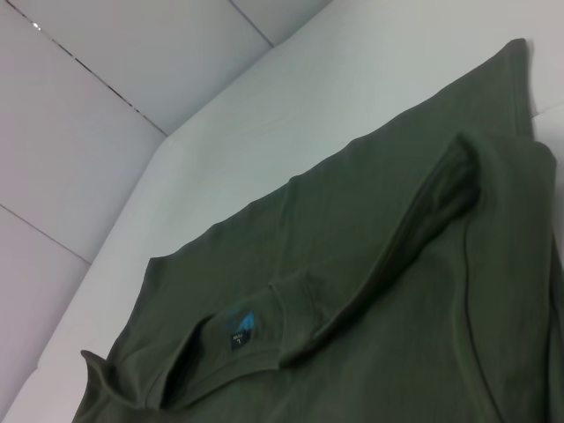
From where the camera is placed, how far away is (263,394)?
381 millimetres

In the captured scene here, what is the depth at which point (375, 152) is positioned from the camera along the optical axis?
19.00 inches

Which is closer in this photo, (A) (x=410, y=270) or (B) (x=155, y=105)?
(A) (x=410, y=270)

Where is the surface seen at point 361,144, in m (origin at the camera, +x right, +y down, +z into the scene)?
(0.071, -0.067, 0.512)

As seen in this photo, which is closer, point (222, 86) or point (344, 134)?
point (344, 134)

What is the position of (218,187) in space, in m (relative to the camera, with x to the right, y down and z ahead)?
(-0.098, -0.037, 0.756)

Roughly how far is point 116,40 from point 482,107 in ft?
2.975

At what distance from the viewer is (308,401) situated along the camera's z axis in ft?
1.122

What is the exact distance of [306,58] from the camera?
0.829 meters

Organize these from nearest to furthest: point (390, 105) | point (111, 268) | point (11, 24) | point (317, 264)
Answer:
point (317, 264), point (390, 105), point (111, 268), point (11, 24)

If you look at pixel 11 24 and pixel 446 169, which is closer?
pixel 446 169

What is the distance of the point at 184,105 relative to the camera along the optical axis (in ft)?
3.913

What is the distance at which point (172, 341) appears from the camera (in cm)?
54.5

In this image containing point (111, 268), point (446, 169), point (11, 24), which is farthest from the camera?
point (11, 24)

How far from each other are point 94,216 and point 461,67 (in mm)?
829

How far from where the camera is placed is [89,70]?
119.4 cm

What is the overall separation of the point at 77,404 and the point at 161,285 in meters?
0.167

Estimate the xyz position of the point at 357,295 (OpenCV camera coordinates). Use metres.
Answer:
(0.044, 0.052, 0.338)

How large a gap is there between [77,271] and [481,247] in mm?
875

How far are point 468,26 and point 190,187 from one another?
1.623 ft

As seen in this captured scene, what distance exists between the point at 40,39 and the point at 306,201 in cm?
89.3

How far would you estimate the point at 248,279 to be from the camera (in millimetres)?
506

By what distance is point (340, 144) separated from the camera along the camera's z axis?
1.789 feet
